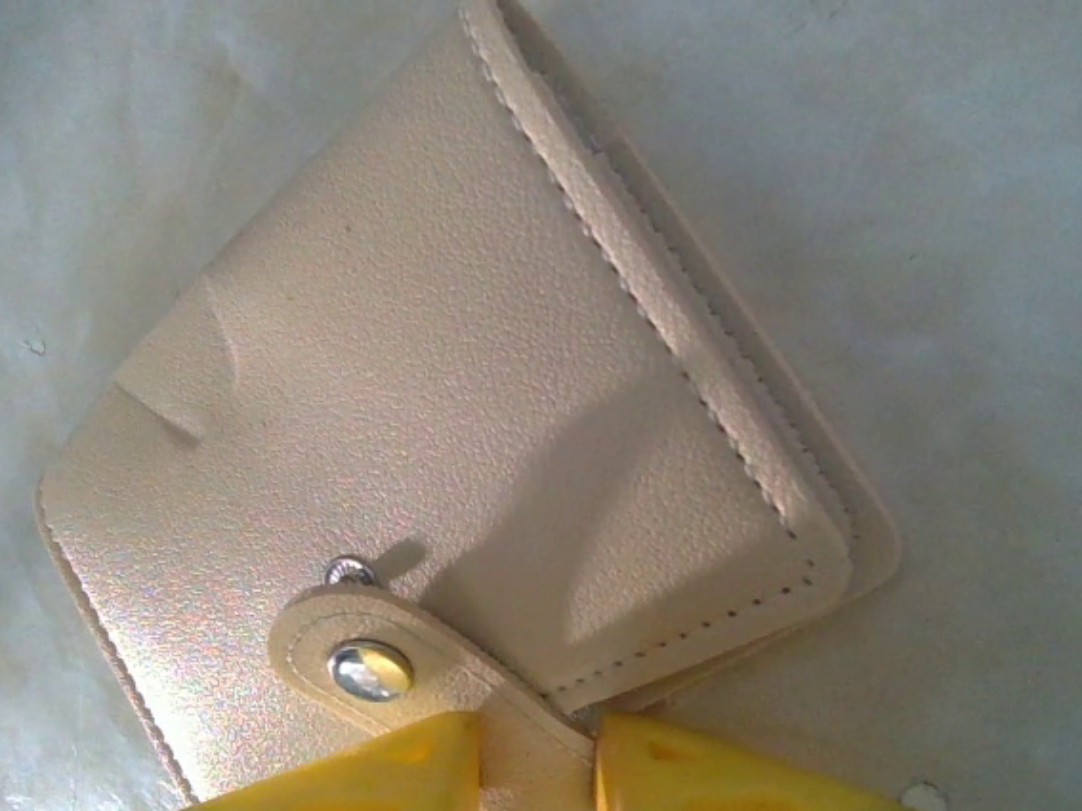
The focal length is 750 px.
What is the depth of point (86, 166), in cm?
14.6
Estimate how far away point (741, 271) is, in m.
0.09
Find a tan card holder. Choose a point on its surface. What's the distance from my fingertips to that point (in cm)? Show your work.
Where the fingertips would meet: pixel (545, 749), depth ≈ 9.3 cm
Tan card holder: pixel (466, 367), depth ≈ 8.2 cm
Forward = object depth - fingertip depth = 8.2 - 9.3 = -1.1 cm
Right of the fingertips ≈ -0.9 cm
Down from the fingertips ≈ -4.6 cm
Total distance = √(forward² + right² + down²) = √((-1.1)² + (-0.9)² + (-4.6)²) = 4.8 cm
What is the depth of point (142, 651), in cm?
11.5
